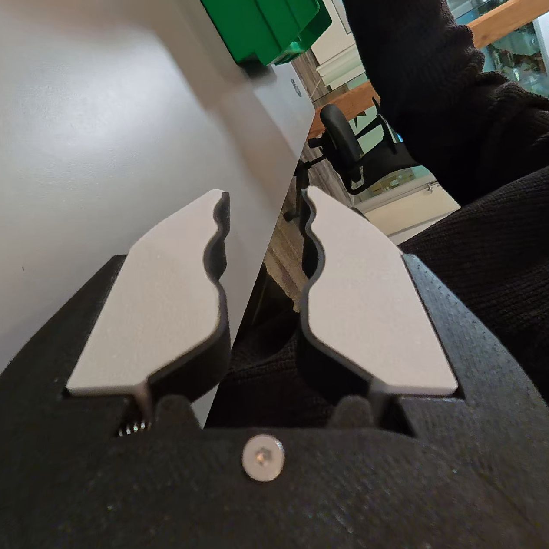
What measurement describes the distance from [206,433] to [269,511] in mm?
14

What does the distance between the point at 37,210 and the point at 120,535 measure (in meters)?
0.11

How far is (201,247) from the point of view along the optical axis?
0.314ft

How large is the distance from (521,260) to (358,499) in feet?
0.89

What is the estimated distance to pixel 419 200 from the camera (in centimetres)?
370.7

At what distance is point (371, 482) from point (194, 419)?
28 millimetres

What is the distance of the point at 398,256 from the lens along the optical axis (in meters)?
0.09

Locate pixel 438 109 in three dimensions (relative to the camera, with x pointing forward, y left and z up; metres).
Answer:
(0.403, -0.201, 0.203)

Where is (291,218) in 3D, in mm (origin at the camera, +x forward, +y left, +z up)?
(2323, -115, 390)

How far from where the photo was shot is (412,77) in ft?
1.31

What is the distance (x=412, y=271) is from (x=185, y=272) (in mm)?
57

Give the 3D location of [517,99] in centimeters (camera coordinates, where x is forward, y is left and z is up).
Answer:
(37.1, -27.4, 19.8)

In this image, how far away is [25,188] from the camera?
119 mm

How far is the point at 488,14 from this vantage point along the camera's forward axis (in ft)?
7.17

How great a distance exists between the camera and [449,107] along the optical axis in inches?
15.68

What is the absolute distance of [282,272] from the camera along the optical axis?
6.539 feet

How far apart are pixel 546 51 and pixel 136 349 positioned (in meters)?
4.82

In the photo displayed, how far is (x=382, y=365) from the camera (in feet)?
0.23
